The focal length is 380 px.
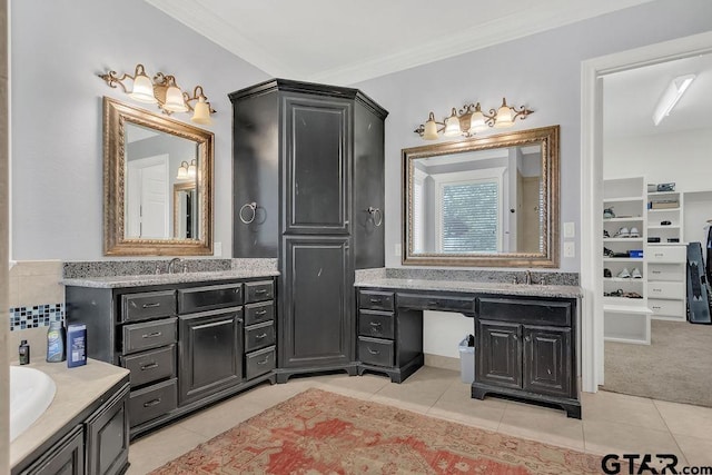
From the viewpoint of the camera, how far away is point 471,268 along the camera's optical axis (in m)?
3.41

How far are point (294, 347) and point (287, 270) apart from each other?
0.65 meters

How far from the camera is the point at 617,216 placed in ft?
17.9

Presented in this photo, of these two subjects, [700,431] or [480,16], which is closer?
[700,431]

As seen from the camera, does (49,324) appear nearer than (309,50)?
Yes

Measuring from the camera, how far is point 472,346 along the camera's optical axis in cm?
315

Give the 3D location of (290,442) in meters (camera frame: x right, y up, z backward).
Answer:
(-0.37, -1.17, -2.18)

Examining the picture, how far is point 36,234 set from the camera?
2.22m

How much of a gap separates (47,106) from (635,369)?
16.2ft

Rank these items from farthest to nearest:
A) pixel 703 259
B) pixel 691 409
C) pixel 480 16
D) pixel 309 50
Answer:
pixel 703 259 → pixel 309 50 → pixel 480 16 → pixel 691 409

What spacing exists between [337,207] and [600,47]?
7.88 feet

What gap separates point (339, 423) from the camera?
2.41 metres

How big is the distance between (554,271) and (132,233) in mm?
3211

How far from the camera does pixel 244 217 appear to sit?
3.40 m

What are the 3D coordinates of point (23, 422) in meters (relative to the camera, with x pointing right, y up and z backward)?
(-1.13, -0.63, -1.30)

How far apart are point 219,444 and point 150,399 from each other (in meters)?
0.50

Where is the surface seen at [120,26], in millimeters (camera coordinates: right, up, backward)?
(-1640, 1473, -2652)

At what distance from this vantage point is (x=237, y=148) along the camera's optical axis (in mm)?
3461

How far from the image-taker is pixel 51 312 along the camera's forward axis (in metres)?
2.27

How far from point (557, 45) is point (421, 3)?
1.15 meters

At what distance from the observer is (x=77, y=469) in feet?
4.70

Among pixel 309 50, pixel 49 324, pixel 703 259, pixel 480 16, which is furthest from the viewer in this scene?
pixel 703 259

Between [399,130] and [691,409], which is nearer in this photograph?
[691,409]
